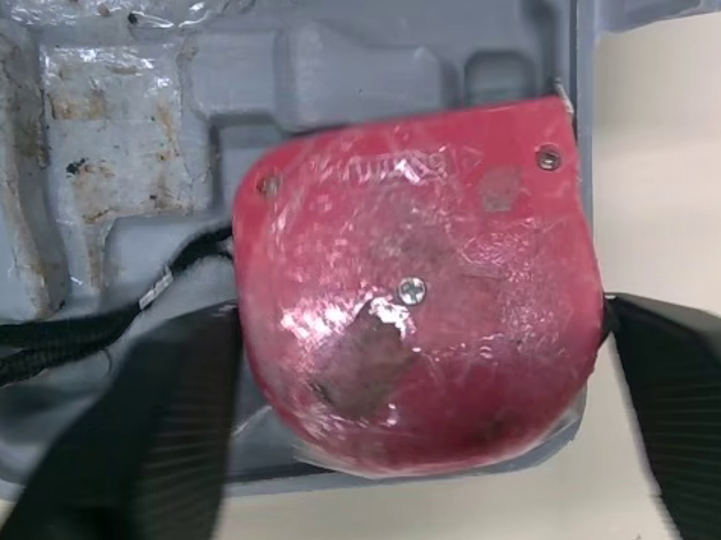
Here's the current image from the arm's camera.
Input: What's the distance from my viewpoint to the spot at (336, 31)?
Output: Estimated at 11.3 cm.
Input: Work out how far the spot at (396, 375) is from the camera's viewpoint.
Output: That's 9.2 cm.
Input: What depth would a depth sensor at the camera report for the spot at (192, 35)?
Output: I'd estimate 11.5 cm.
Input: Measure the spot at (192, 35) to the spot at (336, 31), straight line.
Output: About 2.8 cm apart.
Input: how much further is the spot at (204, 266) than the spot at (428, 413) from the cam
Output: About 2.8 cm further away.
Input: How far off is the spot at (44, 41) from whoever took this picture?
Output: Approximately 11.4 cm.
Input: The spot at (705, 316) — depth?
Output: It's 8.6 cm away.
